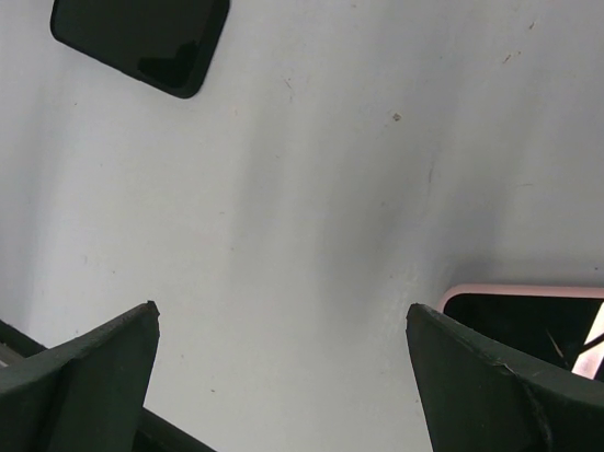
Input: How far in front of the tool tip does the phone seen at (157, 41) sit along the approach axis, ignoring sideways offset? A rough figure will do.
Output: 9 inches or so.
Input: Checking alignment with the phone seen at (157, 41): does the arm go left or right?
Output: The phone seen at (157, 41)? left.
